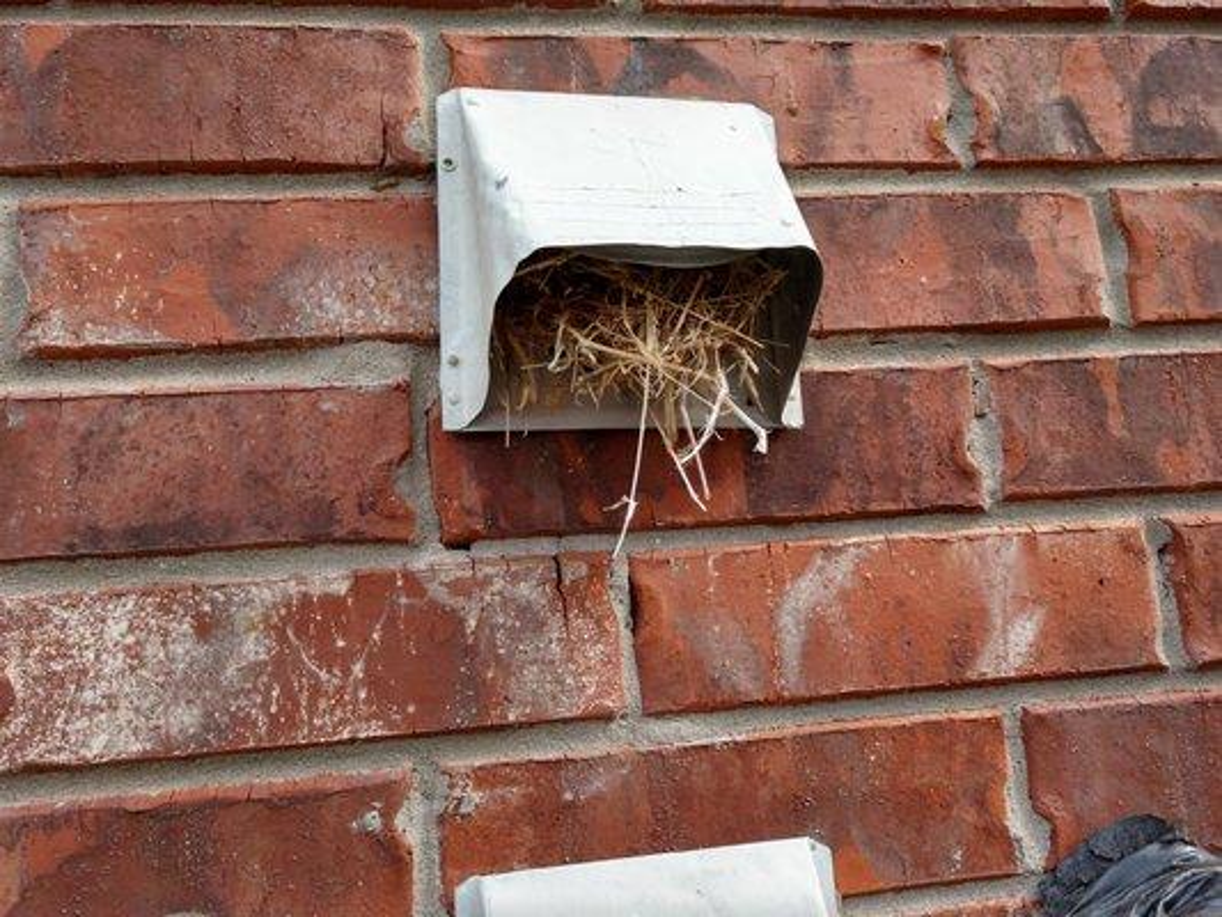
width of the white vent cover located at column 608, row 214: 0.134 m
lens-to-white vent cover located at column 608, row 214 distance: 0.677 m
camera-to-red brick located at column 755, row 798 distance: 0.723 m
